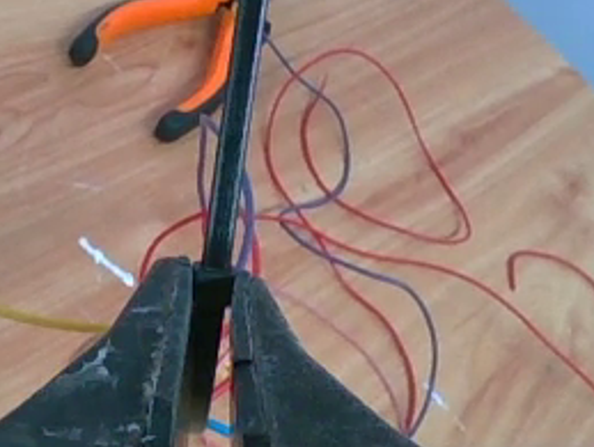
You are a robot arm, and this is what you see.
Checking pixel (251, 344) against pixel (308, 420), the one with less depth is pixel (308, 420).
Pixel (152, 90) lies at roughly fifteen inches from the camera.
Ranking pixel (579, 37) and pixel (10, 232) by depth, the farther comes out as pixel (579, 37).
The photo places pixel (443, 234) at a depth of seventeen inches.
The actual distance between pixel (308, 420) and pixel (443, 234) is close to fourteen inches.
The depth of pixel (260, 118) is sixteen inches.
